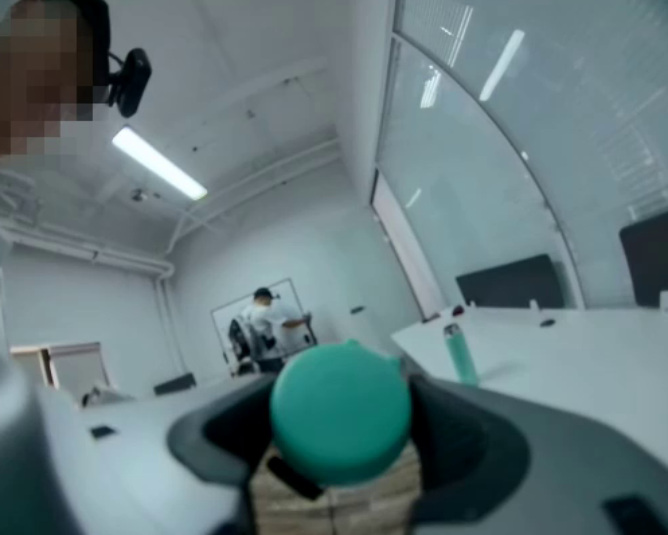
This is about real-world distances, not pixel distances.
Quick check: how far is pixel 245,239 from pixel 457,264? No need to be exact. 3.2 m
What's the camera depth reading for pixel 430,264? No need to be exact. 1.8 m
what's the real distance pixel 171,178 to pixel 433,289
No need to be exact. 3.5 m
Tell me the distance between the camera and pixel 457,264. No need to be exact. 1.3 m
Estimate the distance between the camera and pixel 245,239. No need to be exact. 3.4 m
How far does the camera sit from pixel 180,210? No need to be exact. 2.4 m
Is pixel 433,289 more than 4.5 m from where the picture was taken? no
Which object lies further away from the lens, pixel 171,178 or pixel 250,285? pixel 250,285
